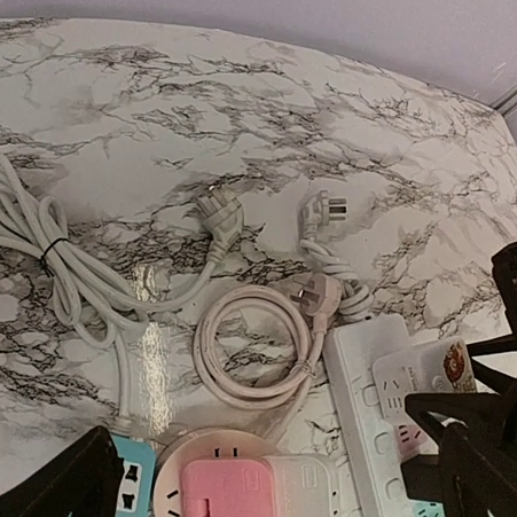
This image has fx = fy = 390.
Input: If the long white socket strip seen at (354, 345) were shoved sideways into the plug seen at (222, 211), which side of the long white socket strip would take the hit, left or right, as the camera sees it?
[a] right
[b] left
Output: [b] left
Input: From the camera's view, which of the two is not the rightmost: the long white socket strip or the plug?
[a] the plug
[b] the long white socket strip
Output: [a] the plug
